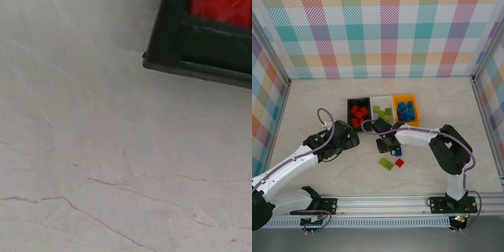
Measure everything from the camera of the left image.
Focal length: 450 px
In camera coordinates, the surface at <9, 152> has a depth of nine inches.
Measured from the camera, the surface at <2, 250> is eight inches away.
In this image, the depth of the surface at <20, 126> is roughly nine inches.
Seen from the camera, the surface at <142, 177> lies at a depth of nine inches.
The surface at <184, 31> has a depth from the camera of eight inches.
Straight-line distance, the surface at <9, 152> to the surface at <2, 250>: two inches.
